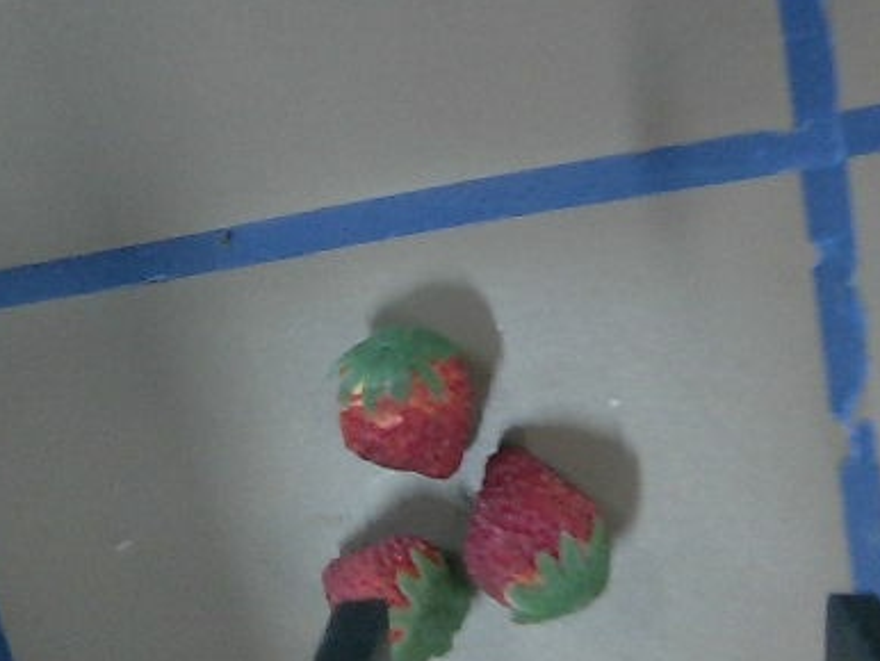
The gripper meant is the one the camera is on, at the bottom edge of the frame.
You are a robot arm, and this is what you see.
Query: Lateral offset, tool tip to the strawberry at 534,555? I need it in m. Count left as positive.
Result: 0.011
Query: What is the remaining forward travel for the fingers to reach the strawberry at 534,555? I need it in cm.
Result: 6.5
